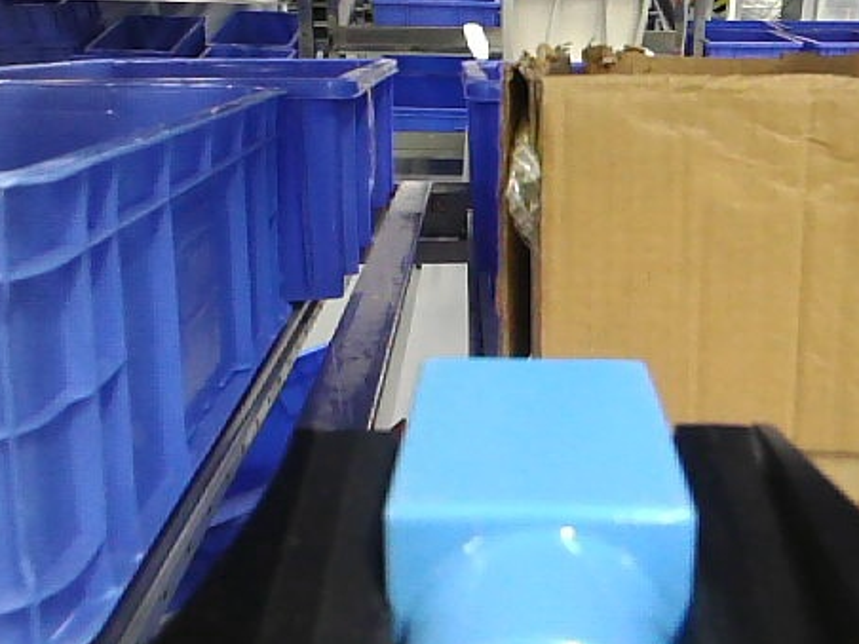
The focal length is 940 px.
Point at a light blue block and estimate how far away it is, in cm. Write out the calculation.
Position in the image: (540, 529)
Edge pixels: (384, 542), (694, 542)
Apparent span = 694 - 384 = 310 px
Physical span ~ 2.8 cm
Depth = focal length * physical span / apparent span = 940 * 2.8 / 310 = 8.5 cm
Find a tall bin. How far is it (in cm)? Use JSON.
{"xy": [95, 367], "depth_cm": 32.5}
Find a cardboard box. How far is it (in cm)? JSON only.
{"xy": [835, 253], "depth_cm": 38.5}
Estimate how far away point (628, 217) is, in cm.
38.7
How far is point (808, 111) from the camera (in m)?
0.376
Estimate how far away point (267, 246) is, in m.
0.625
